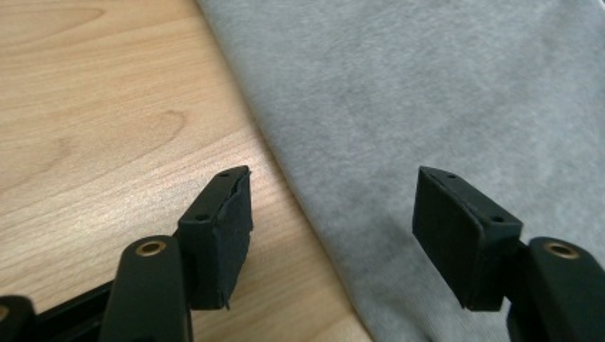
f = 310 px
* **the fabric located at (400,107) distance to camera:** 14.6 centimeters
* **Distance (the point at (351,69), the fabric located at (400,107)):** 3.0 centimeters
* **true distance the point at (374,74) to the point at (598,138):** 12.2 centimeters
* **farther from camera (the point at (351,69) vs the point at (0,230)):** The point at (351,69)
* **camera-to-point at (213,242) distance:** 6.7 centimeters
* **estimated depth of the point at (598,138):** 15.9 centimeters
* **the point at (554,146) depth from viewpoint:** 15.2 centimeters
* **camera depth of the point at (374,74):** 15.2 centimeters
